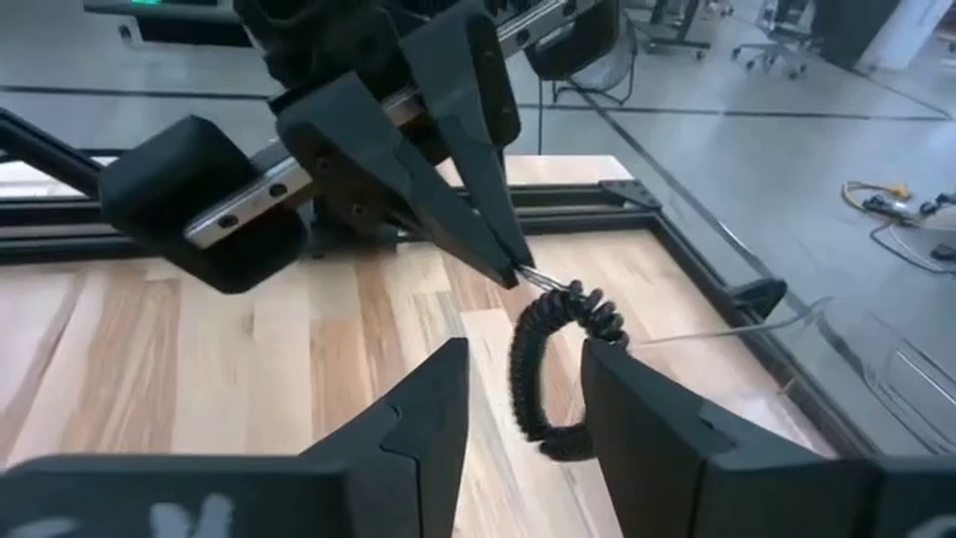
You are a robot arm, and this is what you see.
Estimate the straight-line distance from the gripper tips to the black coiled spring keychain. Answer in a sentence.
Answer:
The distance from the fingertips to the black coiled spring keychain is 2.9 centimetres.
